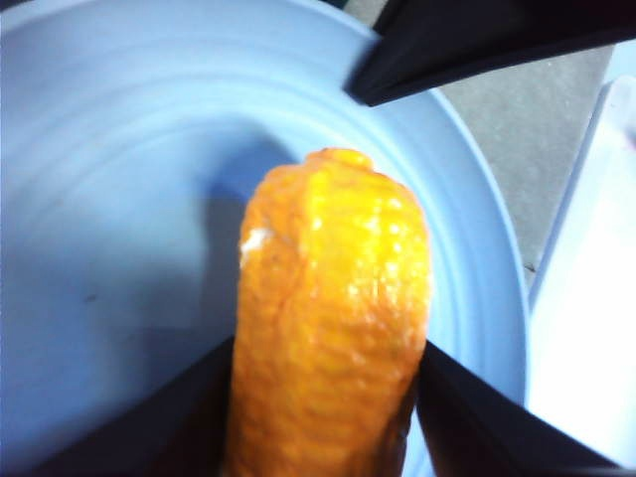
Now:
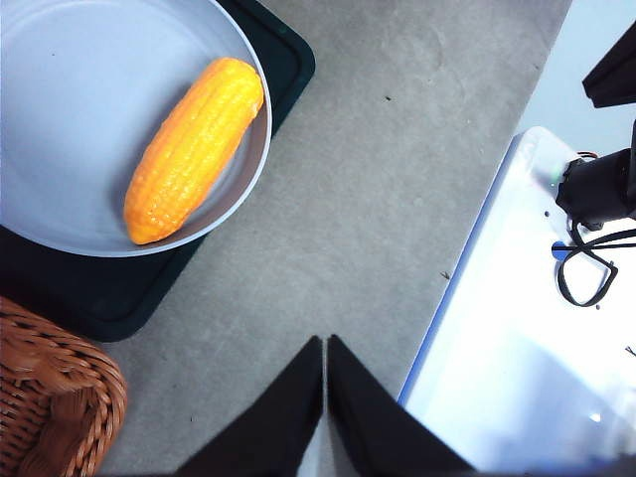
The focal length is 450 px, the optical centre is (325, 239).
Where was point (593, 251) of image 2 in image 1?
out of view
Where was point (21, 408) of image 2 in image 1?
out of view
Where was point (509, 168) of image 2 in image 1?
[598, 126]
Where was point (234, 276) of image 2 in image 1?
hidden
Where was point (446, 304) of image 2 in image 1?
[533, 305]
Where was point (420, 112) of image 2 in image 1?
hidden
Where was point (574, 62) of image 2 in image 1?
out of view
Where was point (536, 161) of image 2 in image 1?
[628, 118]
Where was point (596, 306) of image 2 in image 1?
out of view
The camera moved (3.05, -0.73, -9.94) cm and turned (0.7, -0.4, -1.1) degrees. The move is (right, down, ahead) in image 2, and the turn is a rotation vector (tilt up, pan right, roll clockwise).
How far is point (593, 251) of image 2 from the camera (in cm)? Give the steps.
In image 1: out of view, so can't triangulate
Depth ≈ 45.6 cm
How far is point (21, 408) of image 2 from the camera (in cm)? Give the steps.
In image 1: out of view, so can't triangulate
Depth ≈ 26.3 cm
